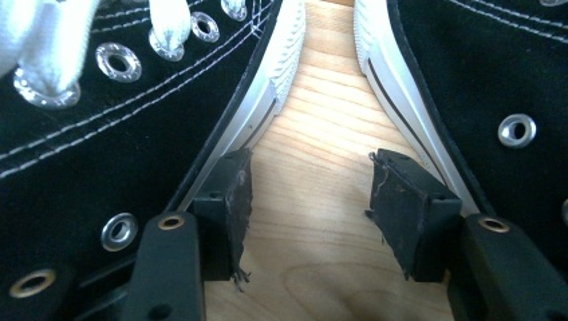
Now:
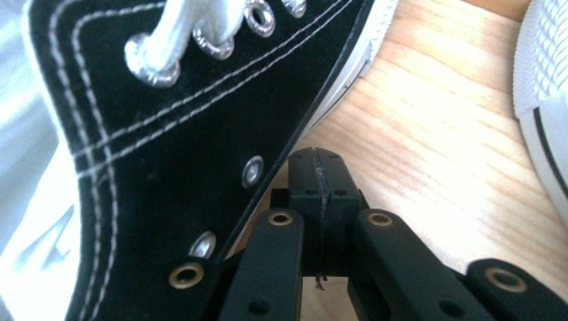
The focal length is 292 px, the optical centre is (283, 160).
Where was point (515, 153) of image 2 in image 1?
[368, 101]
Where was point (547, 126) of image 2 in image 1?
[377, 70]
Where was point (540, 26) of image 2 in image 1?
[358, 0]
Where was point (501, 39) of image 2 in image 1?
[347, 21]
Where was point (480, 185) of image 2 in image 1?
[342, 130]
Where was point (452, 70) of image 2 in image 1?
[310, 48]
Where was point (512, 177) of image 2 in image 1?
[368, 119]
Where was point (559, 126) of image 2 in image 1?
[381, 66]
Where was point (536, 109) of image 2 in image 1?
[369, 59]
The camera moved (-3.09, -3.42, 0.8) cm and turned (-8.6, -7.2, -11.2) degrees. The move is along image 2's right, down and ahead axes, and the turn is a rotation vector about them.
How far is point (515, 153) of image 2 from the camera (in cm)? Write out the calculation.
In image 1: (368, 101)
Lens distortion: small
Corrected for the turn = (368, 101) rotated by (8.6, 7.2, 11.2) degrees = (429, 73)
Shift in x = 429 - 515 = -86 px
Pixels from centre = 429 - 283 = 146 px
Depth = (focal length · move right - pixels from centre · move ahead) / shift = (292 · (-3.09) - 146 · 0.8) / (-86) = (-902.28 - 116.8) / (-86) = -1019.08 / (-86) = 11.8 cm
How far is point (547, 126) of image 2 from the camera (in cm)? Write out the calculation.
In image 1: (377, 70)
Lens distortion: small
Corrected for the turn = (377, 70) rotated by (8.6, 7.2, 11.2) degrees = (449, 40)
Shift in x = 449 - 547 = -98 px
Pixels from centre = 449 - 283 = 166 px
Depth = (focal length · move right - pixels from centre · move ahead) / shift = (292 · (-3.09) - 166 · 0.8) / (-98) = (-902.28 - 132.8) / (-98) = -1035.08 / (-98) = 10.6 cm
